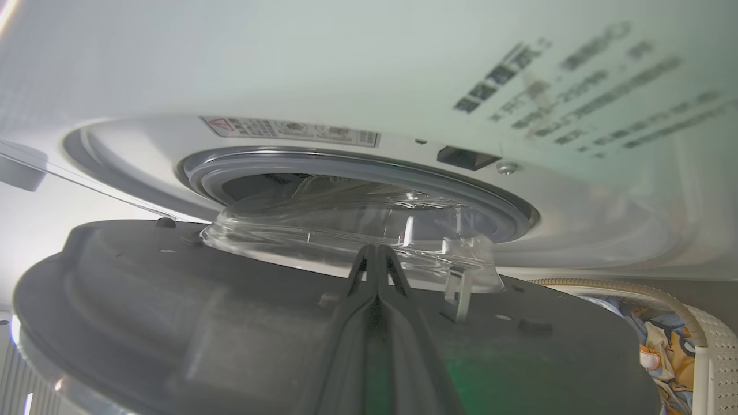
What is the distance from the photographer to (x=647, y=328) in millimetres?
351

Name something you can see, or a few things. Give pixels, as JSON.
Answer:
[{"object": "glass bowl", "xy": [323, 236]}, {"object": "gasket", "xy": [357, 168]}]

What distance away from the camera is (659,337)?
33.7 cm
